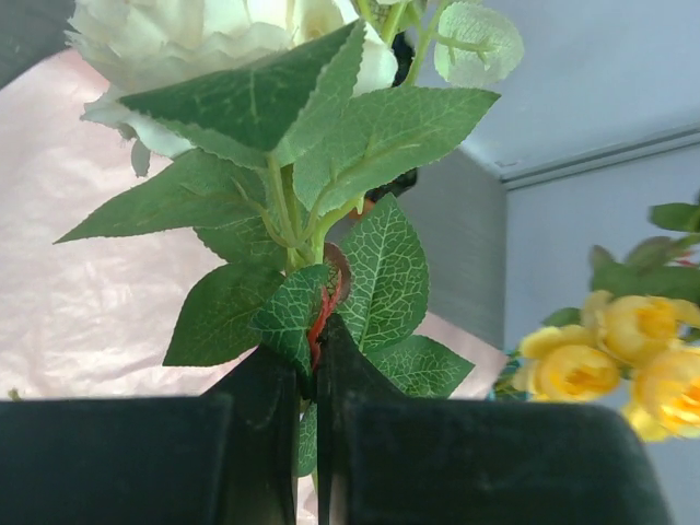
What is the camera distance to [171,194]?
11.6cm

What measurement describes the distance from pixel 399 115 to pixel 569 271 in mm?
845

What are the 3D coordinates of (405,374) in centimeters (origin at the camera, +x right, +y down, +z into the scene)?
(1.8, 3.6, 15.4)

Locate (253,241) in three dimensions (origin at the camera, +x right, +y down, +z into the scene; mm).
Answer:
(-28, -6, 136)

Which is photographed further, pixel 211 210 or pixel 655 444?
pixel 655 444

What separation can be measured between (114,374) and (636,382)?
0.371 metres

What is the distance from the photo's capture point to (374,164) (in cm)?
11.9

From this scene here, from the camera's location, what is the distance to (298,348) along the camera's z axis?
0.101 meters

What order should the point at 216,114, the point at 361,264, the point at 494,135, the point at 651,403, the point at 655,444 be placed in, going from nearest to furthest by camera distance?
the point at 216,114 < the point at 361,264 < the point at 651,403 < the point at 655,444 < the point at 494,135

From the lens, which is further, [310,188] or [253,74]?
[310,188]

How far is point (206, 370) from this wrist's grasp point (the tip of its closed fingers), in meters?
0.324

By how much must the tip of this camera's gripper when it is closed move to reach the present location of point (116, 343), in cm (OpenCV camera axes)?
(-18.4, 5.0, 23.6)

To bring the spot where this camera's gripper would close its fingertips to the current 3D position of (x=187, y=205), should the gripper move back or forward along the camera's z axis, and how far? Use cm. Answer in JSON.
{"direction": "back", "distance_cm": 3.2}

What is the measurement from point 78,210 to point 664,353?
0.423 m

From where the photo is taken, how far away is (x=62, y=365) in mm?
353

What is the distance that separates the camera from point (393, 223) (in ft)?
0.494

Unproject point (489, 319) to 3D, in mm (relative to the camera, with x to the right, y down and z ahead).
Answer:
(243, 101, 852)

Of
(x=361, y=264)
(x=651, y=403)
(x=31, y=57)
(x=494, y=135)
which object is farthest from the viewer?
(x=494, y=135)

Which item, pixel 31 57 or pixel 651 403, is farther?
pixel 31 57

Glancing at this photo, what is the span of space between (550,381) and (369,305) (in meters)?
0.191

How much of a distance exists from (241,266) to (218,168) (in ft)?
0.104

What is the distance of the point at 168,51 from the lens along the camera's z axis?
0.100 meters

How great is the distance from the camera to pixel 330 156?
11.8cm

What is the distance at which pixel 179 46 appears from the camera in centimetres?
10.0

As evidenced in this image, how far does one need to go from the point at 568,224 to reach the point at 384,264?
847mm

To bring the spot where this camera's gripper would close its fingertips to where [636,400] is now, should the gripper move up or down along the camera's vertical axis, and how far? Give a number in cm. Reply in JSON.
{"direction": "down", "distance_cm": 5.7}

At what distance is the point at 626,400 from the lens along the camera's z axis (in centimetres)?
27.8
